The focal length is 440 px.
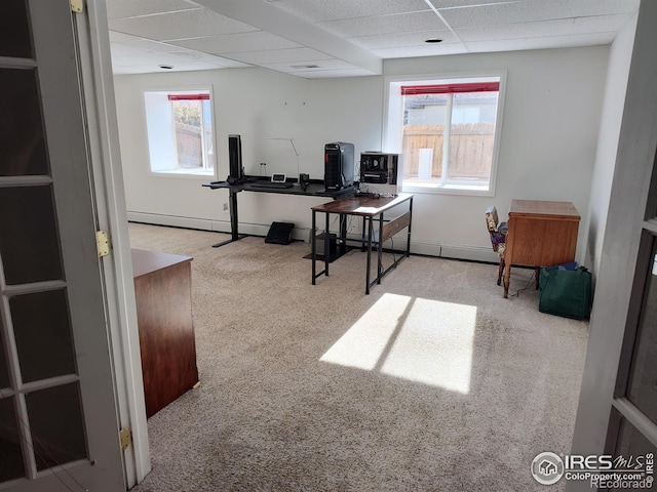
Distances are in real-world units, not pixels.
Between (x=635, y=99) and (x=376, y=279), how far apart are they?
3565mm

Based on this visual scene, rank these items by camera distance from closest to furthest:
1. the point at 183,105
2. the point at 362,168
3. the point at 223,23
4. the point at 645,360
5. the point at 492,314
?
1. the point at 645,360
2. the point at 223,23
3. the point at 492,314
4. the point at 362,168
5. the point at 183,105

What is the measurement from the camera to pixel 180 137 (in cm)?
686

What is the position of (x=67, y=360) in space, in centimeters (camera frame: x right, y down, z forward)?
(-94, 41, 157)

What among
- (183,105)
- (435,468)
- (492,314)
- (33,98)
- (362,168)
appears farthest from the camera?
(183,105)

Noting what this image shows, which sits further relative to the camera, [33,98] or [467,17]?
[467,17]

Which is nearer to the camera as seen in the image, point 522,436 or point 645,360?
point 645,360

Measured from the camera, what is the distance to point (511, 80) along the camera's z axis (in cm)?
462

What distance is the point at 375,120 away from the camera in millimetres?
5309

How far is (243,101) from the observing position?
19.4 feet

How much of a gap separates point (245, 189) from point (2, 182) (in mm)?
4040

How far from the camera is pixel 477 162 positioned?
5.15 metres

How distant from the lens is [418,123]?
5348mm

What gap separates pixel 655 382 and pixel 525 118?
14.1 ft

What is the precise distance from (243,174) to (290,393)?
413 centimetres

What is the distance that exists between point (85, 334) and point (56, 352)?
4.7 inches

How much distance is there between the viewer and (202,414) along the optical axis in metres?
2.34

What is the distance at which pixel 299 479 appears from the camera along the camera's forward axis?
1.89 meters

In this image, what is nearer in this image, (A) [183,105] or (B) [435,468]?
(B) [435,468]

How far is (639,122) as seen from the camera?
946 mm

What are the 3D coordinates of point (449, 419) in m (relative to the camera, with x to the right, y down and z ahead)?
(0.64, 0.92, 2.31)

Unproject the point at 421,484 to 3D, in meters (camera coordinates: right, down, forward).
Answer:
(0.40, 1.02, 1.87)

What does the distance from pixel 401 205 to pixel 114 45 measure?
3.54 meters
